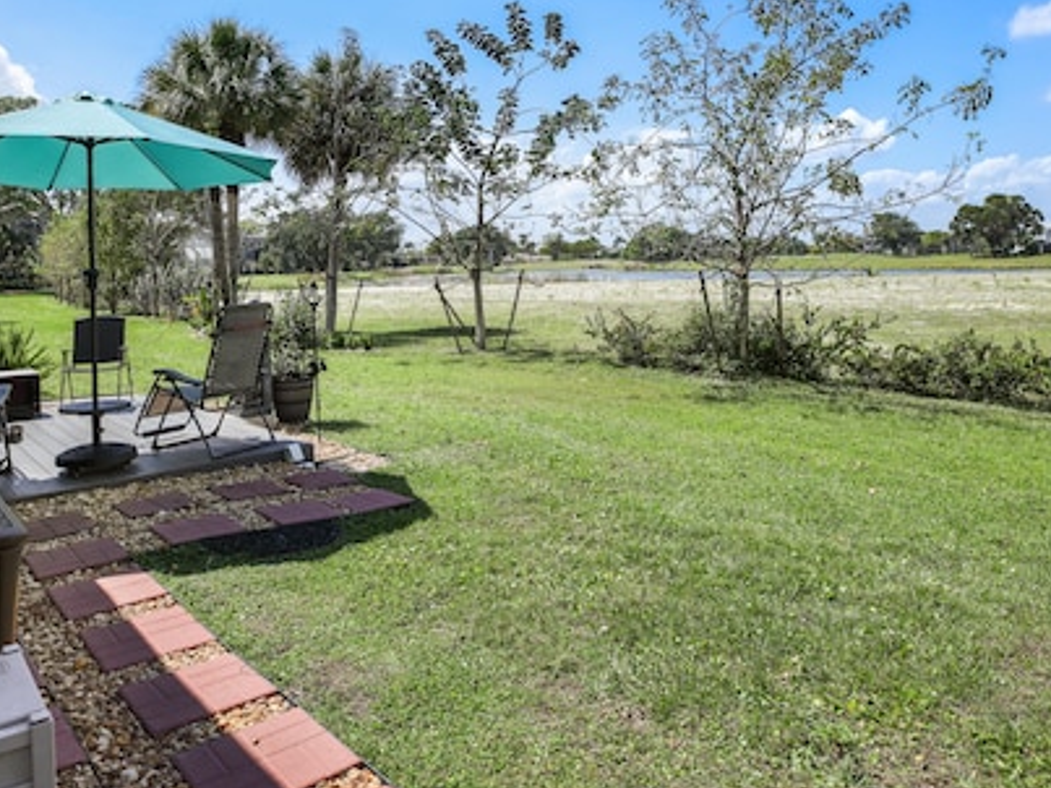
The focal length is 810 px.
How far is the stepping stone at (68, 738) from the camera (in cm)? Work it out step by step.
Edge pixels: (55, 705), (64, 770)
True size ≈ 20.1 cm
Size in pixels = sqrt((64 - 55)^2 + (770 - 705)^2) = 66 px
Distance from the camera = focal length * true size / size in pixels = 810 * 20.1 / 66 = 246.7 cm
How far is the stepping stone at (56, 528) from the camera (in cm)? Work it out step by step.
Edge pixels: (28, 535), (92, 521)
True size ≈ 37.4 cm
Size in pixels = sqrt((92 - 28)^2 + (535 - 521)^2) = 66 px
Distance from the camera = focal length * true size / size in pixels = 810 * 37.4 / 66 = 459.0 cm
